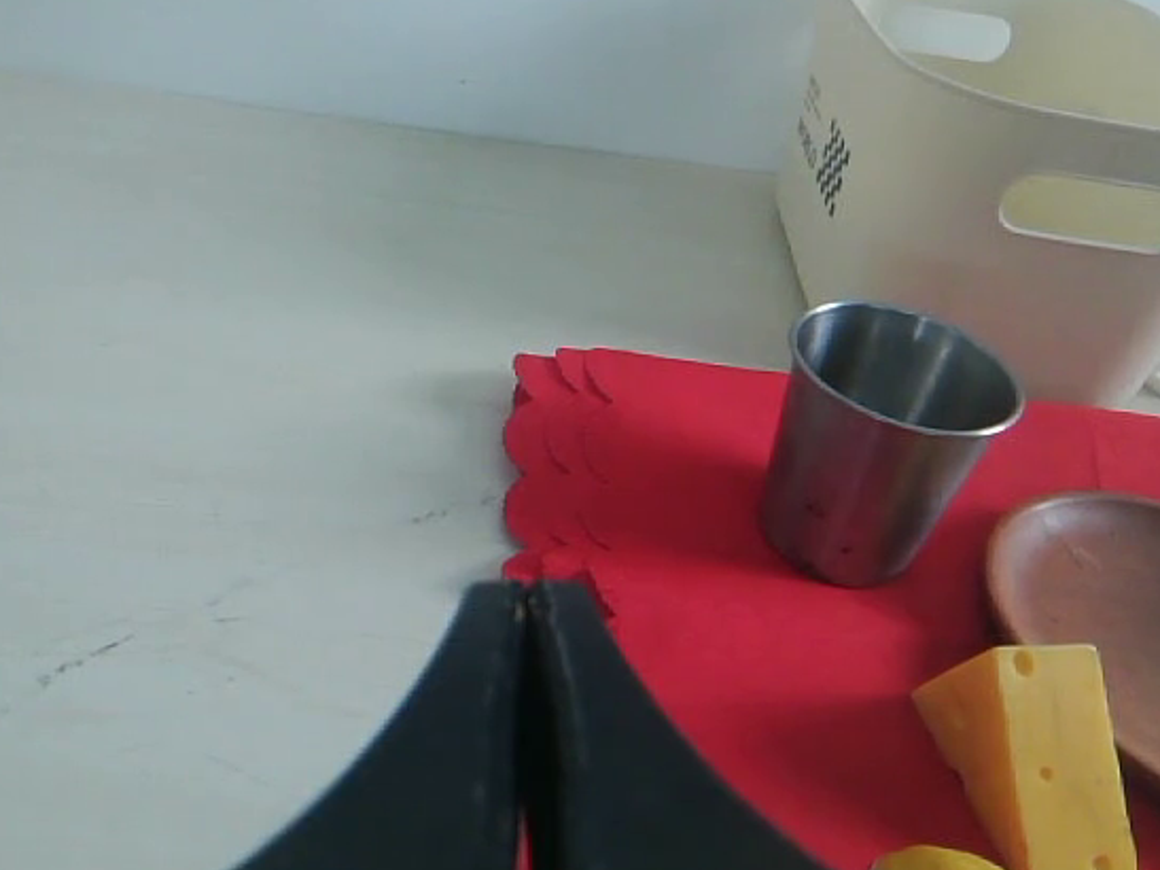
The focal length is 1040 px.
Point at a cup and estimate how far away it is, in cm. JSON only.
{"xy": [885, 436], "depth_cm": 31.7}
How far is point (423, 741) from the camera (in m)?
0.082
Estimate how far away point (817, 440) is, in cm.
33.4
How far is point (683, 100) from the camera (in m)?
0.649
